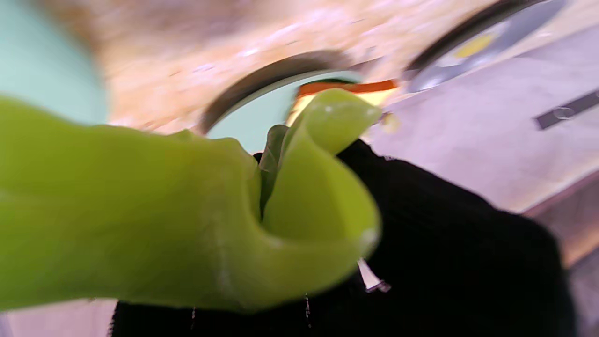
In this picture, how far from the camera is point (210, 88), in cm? around 19.8 cm
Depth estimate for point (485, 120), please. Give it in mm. around 593 mm
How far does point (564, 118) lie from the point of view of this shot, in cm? around 59.0 cm
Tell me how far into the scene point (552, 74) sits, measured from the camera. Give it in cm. around 60.2 cm
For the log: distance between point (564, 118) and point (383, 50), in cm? around 64.7 cm
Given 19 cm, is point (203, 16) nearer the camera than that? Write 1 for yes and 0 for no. 1
